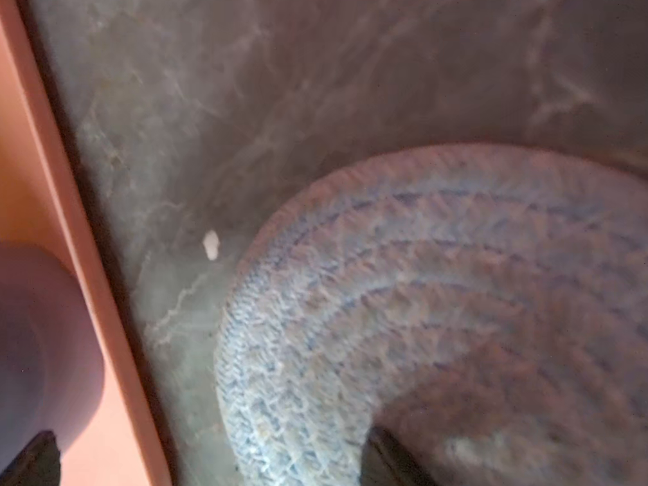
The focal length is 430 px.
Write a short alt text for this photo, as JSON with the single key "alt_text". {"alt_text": "A round woven mat on a grey marbled surface, beside a pinkish-orange tray-like object holding something purplish-grey"}
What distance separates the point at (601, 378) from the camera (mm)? around 92 mm
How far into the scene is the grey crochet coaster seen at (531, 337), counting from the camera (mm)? around 93 mm
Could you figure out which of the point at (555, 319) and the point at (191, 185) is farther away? the point at (191, 185)
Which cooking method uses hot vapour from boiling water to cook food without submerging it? Steaming
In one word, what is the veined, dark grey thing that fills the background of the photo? Surface
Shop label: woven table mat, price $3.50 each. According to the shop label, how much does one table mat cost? $3.50 each
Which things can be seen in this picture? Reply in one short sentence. There is a round woven mat, a small white speck, a marbled surface, a pinkish-orange edged object with a rounded purplish-grey item, and dark gripper tips.
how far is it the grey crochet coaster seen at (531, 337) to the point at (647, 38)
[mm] around 48 mm
